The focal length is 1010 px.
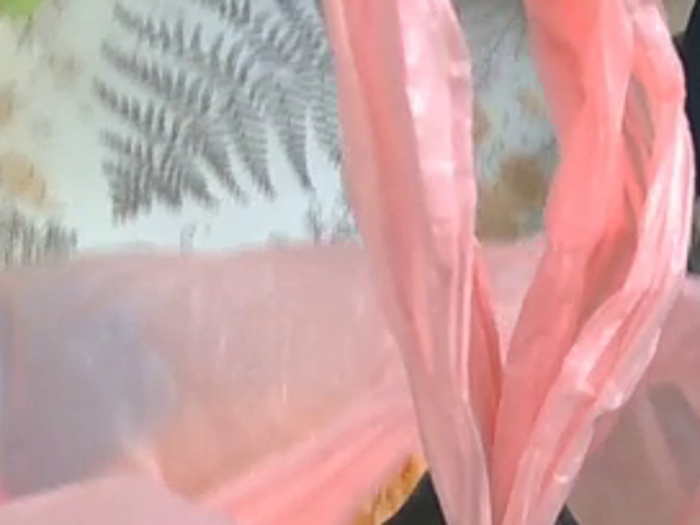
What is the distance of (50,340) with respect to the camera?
266 millimetres

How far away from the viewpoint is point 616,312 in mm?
101

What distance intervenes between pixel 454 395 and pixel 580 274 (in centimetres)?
2.1

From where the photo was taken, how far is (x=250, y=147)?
412mm

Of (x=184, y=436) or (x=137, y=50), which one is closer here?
(x=184, y=436)

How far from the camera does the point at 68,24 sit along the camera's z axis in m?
0.395

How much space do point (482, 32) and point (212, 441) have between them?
0.316 m

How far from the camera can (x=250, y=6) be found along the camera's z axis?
1.455 ft

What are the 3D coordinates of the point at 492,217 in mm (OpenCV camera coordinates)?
(66, -21, 463)

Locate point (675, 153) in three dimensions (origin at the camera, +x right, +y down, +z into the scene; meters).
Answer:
(0.035, -0.012, 0.107)

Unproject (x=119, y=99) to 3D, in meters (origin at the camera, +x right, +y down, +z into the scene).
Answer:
(-0.083, -0.059, 0.392)

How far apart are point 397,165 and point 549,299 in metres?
0.022

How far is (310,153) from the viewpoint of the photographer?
0.425m

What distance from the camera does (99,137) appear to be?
38.2cm

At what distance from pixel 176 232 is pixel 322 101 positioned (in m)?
0.098

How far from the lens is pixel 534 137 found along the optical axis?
500 mm

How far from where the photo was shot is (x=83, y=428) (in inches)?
10.11
